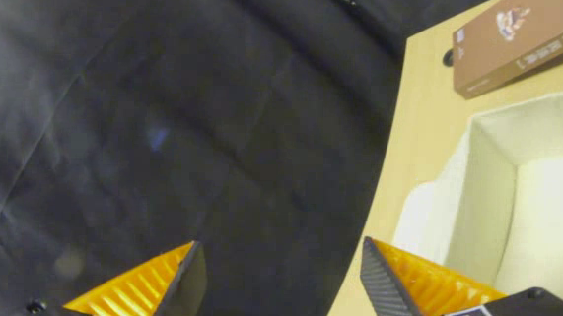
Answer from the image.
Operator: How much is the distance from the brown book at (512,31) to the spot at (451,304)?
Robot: 565 millimeters.
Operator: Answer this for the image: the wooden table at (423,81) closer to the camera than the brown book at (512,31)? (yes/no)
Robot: No.
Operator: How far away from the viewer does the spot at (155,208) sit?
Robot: 592 millimeters.
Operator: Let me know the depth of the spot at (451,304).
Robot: 84 millimeters.
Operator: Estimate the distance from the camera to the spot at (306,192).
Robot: 757 millimeters.
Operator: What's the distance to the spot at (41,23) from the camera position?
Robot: 481 millimeters.
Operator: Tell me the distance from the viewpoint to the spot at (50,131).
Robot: 500 millimeters.
